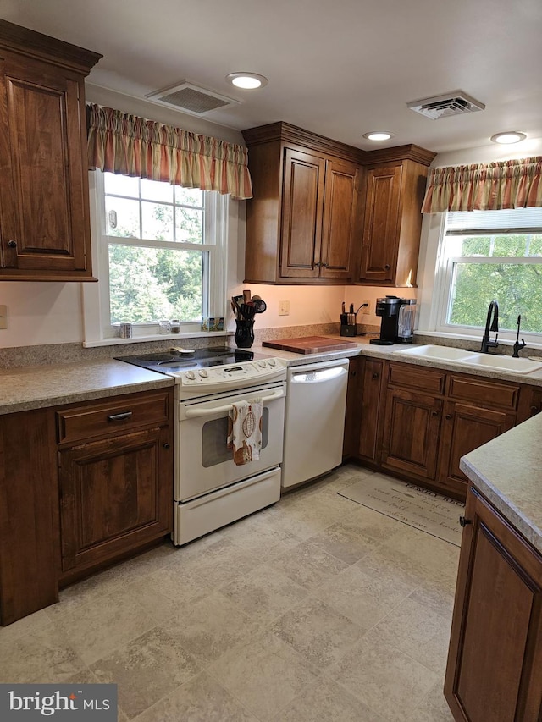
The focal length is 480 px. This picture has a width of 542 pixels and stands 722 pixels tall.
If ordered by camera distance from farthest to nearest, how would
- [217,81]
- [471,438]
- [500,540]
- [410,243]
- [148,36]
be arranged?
[410,243] → [471,438] → [217,81] → [148,36] → [500,540]

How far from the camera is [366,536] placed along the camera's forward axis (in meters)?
2.75

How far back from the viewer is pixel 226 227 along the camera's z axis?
10.8 feet

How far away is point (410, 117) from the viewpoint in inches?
113

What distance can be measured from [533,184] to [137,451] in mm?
2972

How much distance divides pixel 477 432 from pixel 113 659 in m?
2.35

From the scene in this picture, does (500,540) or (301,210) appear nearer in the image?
(500,540)

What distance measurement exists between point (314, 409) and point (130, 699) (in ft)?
6.32

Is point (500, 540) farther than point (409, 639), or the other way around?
point (409, 639)

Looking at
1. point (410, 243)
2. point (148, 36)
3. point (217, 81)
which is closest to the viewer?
point (148, 36)

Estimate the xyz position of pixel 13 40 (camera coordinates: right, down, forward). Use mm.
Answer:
(-1052, -1309, 1953)

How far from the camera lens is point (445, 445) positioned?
3.18 metres

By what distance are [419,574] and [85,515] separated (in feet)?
5.44

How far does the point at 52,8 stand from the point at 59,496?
6.32ft

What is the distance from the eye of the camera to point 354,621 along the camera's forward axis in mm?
2082

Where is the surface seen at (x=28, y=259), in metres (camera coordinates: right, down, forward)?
(-1.07, -0.45, 2.12)

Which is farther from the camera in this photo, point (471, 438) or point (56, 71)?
point (471, 438)

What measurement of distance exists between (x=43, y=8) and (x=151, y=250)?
1.32m

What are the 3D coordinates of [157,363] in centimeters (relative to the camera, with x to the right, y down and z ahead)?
(-63, 1, 265)

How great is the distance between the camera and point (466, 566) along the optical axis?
1.46m

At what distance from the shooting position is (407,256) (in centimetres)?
373

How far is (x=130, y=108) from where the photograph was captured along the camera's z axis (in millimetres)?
2674

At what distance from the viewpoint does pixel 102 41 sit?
205 cm
